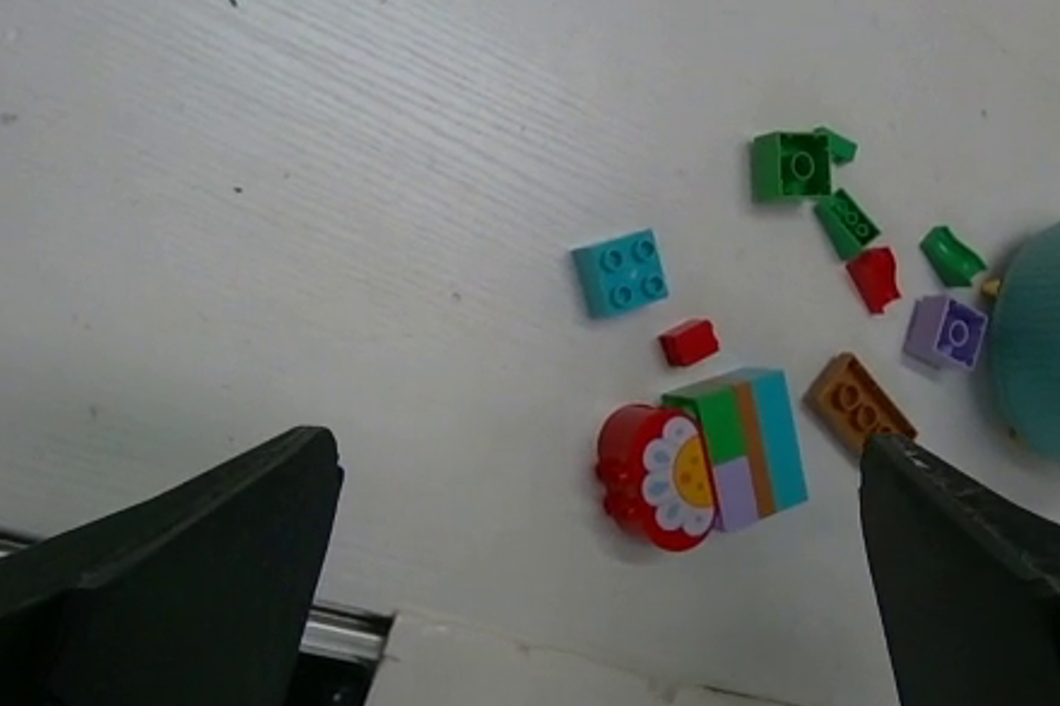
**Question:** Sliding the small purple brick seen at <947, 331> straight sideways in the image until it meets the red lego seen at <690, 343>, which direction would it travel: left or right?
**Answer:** left

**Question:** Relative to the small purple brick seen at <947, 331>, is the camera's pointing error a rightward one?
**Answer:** no

